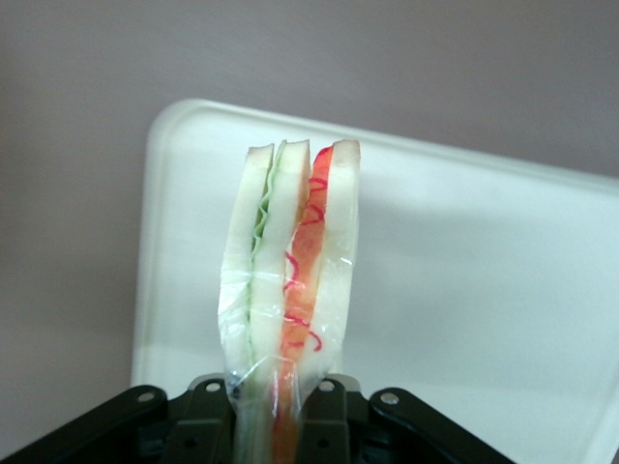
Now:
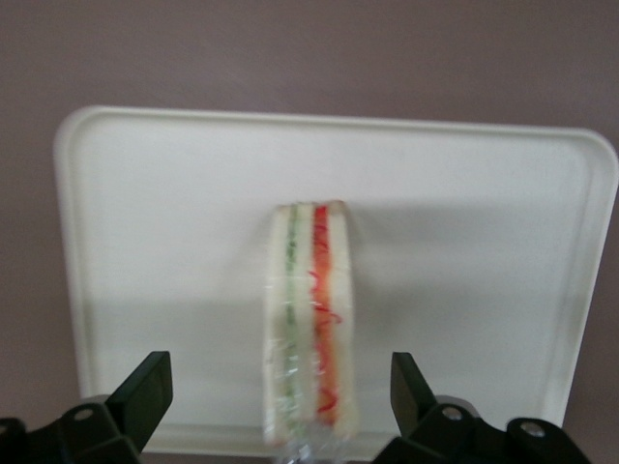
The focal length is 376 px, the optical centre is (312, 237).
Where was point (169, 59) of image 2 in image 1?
[292, 68]
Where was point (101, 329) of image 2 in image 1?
[166, 321]
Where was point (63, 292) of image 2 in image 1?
[136, 279]
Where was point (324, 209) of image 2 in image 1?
moved
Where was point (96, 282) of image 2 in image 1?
[171, 275]
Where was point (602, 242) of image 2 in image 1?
out of view
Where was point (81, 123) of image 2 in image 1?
[190, 116]
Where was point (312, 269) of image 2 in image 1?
moved
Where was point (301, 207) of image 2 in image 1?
moved
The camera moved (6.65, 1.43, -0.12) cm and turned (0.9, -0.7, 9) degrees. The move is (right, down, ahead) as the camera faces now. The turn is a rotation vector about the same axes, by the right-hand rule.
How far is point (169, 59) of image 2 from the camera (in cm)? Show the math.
Match in image 1: (292, 68)
Lens distortion: small
Corrected for the turn = (292, 68) rotated by (-0.9, 0.7, -9) degrees = (271, 80)
Parallax in x = 271 - 169 = 102 px
Pixels from centre = 271 - 312 = -41 px
Depth = (focal length · move right - pixels from centre · move ahead) / parallax = (376 · 6.65 - (-41) · (-0.12)) / 102 = (2500.4 - 4.92) / 102 = 2495.48 / 102 = 24.5 cm
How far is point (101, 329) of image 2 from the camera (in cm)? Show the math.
Match in image 1: (166, 321)
Lens distortion: small
Corrected for the turn = (166, 321) rotated by (-0.9, 0.7, -9) degrees = (186, 348)
Parallax in x = 186 - 101 = 85 px
Pixels from centre = 186 - 312 = -126 px
Depth = (focal length · move right - pixels from centre · move ahead) / parallax = (376 · 6.65 - (-126) · (-0.12)) / 85 = (2500.4 - 15.12) / 85 = 2485.28 / 85 = 29.2 cm
